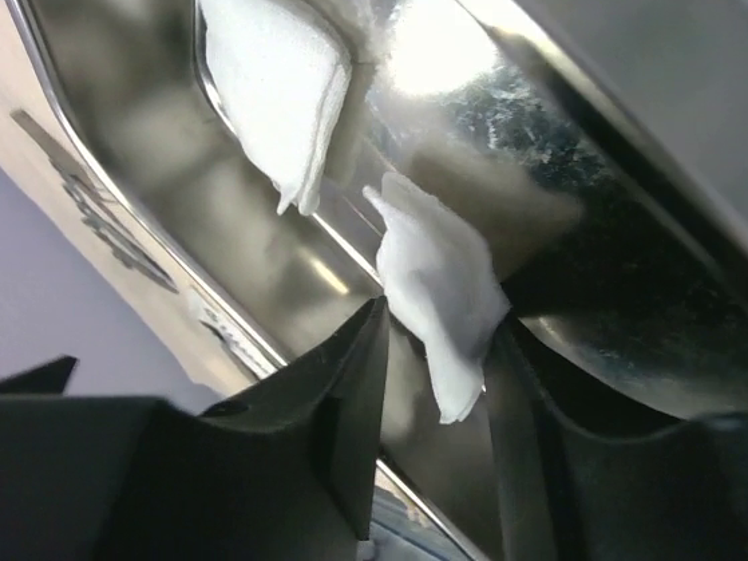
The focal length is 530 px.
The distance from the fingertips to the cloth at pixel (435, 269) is 2.7 cm.
